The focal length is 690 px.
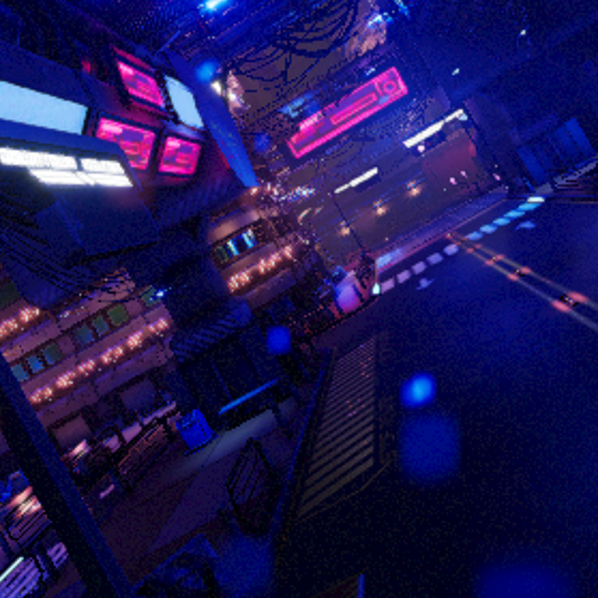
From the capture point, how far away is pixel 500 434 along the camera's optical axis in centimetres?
1273

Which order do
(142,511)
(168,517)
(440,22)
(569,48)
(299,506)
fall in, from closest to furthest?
(299,506) → (168,517) → (142,511) → (440,22) → (569,48)

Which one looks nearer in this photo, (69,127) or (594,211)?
(69,127)

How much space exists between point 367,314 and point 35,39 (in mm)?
23183

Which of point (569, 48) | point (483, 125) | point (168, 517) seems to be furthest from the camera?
point (483, 125)

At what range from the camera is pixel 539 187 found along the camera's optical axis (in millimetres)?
42154

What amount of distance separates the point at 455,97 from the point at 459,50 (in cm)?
294

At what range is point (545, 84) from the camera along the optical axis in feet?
142

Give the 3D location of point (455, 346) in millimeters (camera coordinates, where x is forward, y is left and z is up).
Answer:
(19796, -4444, -1208)

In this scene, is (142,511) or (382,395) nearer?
(382,395)

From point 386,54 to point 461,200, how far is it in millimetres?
17734

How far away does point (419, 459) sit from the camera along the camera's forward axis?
1375 centimetres

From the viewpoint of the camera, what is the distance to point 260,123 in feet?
146

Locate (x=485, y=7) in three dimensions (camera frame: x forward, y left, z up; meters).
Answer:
(34.07, -9.77, 15.30)

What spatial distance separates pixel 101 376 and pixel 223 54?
855 inches

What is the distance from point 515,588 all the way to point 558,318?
964cm

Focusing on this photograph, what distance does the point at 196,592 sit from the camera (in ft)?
41.5

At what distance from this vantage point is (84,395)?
142 ft

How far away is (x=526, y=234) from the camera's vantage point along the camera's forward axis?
30.3 m

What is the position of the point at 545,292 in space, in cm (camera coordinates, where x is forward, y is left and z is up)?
(1975, -705, 30)

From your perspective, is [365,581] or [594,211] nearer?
[365,581]

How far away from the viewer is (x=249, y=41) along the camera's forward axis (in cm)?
3188

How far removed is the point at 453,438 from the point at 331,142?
52.6 m
